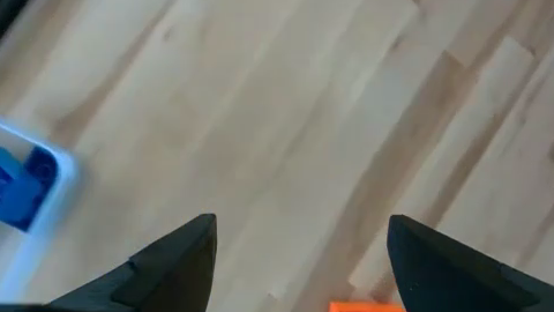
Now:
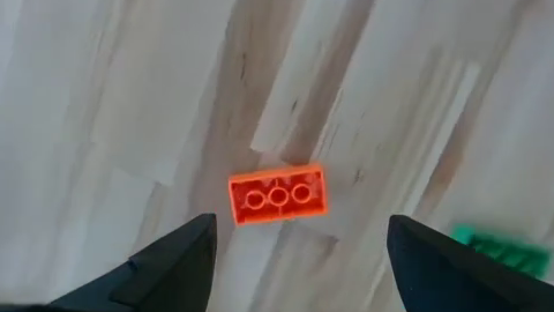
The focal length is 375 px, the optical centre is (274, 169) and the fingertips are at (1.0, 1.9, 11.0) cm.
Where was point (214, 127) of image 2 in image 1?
[324, 260]
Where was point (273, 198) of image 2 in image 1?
out of view
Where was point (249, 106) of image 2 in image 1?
[354, 252]
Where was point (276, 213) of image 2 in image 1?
out of view
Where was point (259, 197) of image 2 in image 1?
out of view
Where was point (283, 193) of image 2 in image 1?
out of view
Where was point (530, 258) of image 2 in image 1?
out of view
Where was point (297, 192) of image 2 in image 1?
out of view
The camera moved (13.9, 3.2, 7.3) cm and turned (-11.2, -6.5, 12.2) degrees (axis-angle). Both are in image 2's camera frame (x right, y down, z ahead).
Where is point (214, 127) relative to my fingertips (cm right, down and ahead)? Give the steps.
Same point in image 1: (324, 260)
Lens distortion: small
With the camera's turn undone = (324, 260) rotated by (11.2, 6.5, -12.2) degrees = (377, 170)
Parallax in x = 377 − 214 = 163 px
Pixels from centre = 377 − 274 = 103 px
Depth = (focal length × move right − pixels from centre × move ahead) / parallax = (375 × 13.9 − 103 × 7.3) / 163 = (5212.5 − 751.9) / 163 = 4460.6 / 163 = 27.4 cm
Right of the camera = (x − centre x) × depth / focal length = (214 − 274) × 27.4 / 375 = -4.4 cm
Down from the camera = (y − centre y) × depth / focal length = (127 − 169) × 27.4 / 375 = -3.1 cm
Offset = (right, down, depth) − fingertips = (-4.4, -3.1, 27.4) − (1.0, 1.9, 11.0) = (-5.4, -5.0, 16.4) cm
Would the fingertips close on that exact spot? no
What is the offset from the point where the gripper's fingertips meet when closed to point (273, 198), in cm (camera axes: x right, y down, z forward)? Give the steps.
Same point in image 1: out of view, so can't triangulate
Estimated depth ≈ 26.3 cm
Right of the camera = (x − centre x) × depth / focal length = (273 − 274) × 26.3 / 375 = -0.1 cm
Down from the camera = (y − centre y) × depth / focal length = (198 − 169) × 26.3 / 375 = 2.0 cm
Offset = (right, down, depth) − fingertips = (-0.1, 2.0, 26.3) − (1.0, 1.9, 11.0) = (-1.1, 0.1, 15.3) cm
Would the fingertips close on that exact spot? no
